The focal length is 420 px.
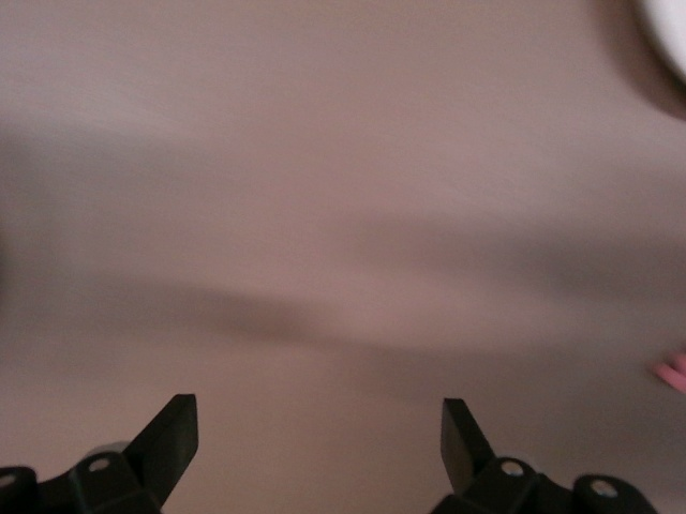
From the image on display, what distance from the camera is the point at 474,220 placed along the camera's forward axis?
0.816ft

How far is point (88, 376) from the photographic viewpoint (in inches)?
9.87

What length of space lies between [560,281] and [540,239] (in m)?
0.031

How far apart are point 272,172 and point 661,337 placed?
27.3cm

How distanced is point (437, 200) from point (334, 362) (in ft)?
0.384

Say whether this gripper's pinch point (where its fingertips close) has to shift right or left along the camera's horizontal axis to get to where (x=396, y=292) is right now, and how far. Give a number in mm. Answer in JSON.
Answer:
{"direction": "right", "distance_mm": 41}

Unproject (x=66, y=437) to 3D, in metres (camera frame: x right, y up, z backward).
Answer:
(-0.175, -0.110, -0.257)

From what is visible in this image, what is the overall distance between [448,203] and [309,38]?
0.120m

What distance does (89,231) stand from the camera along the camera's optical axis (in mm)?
234

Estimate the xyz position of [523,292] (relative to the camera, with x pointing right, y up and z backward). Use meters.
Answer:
(0.111, -0.020, -0.260)

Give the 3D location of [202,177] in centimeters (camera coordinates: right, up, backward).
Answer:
(-8.1, 4.7, -23.3)

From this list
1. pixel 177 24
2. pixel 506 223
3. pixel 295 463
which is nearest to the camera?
pixel 177 24

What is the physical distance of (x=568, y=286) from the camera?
0.261m

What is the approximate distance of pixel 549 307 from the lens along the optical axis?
26.3 cm

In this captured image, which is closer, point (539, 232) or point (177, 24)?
point (177, 24)

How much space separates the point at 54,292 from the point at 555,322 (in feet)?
1.006

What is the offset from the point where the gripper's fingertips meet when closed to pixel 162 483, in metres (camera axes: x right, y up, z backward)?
(-0.044, -0.003, 0.043)

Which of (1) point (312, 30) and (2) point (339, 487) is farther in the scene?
(2) point (339, 487)

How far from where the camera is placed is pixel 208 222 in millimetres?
238

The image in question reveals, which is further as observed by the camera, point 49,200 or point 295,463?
point 295,463

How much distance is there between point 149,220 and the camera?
235 mm

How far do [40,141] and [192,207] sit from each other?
3.41 inches

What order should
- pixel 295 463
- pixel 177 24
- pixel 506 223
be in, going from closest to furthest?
pixel 177 24
pixel 506 223
pixel 295 463

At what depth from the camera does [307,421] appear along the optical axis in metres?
0.266

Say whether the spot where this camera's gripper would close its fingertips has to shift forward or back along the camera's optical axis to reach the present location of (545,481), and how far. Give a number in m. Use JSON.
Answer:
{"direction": "back", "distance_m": 0.060}

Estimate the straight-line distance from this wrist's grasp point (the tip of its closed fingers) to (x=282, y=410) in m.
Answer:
0.109

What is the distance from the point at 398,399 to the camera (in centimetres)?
26.8
